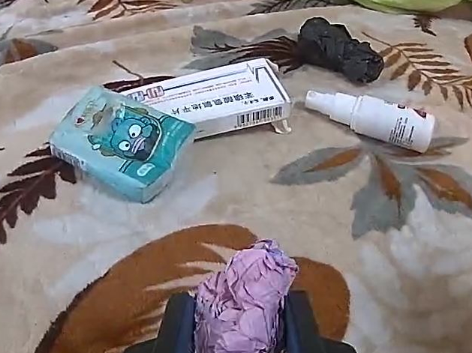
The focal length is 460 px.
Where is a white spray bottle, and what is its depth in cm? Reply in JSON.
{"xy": [374, 121], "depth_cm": 32.1}
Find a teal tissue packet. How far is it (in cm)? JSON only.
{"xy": [122, 145], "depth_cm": 26.1}
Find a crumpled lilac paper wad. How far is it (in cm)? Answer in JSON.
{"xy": [240, 324], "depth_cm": 10.5}
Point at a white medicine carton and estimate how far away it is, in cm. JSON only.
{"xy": [220, 107], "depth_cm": 30.1}
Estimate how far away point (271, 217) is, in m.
0.257
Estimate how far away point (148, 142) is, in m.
0.260
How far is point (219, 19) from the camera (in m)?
0.470
